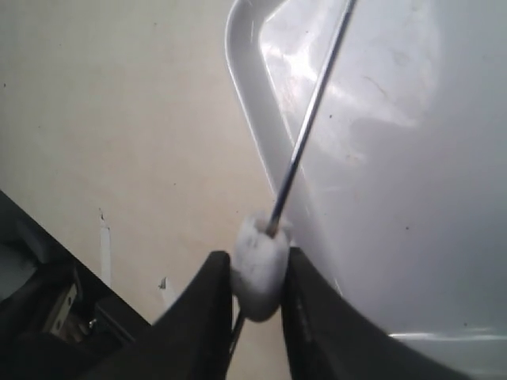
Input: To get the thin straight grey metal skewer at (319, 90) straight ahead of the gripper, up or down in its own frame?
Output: up
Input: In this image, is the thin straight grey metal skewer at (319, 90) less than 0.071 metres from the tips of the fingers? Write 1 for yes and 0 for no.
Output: 0
